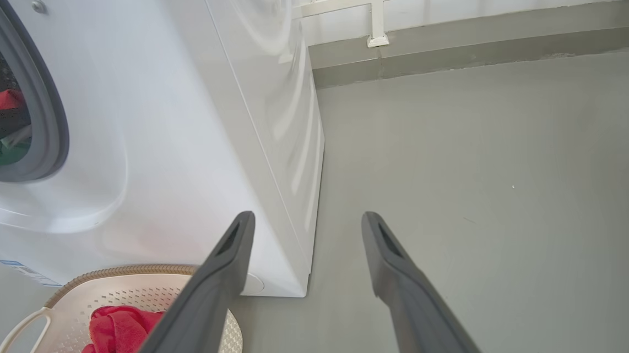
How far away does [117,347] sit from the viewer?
31.6 cm

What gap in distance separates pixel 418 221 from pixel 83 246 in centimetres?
56.6

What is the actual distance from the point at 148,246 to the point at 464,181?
597 mm

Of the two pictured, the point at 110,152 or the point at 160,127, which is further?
the point at 110,152

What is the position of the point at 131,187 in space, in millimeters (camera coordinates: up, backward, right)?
(-11, -266, -189)

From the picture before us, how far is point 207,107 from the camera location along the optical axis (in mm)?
199

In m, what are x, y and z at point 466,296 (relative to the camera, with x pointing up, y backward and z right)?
(-0.185, -0.411, 0.235)

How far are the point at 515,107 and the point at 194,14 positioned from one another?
2.720 feet

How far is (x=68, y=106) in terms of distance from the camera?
229mm

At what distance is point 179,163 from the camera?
0.239 meters

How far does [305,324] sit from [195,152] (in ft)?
1.102

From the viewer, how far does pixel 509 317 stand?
379 millimetres

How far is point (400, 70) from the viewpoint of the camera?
3.252 feet

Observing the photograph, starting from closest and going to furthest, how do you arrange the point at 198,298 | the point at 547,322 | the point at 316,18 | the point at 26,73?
the point at 198,298 → the point at 26,73 → the point at 547,322 → the point at 316,18

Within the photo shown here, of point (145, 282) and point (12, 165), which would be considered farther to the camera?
point (145, 282)

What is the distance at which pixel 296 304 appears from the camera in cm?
44.6

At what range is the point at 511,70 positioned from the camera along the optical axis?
0.887 metres
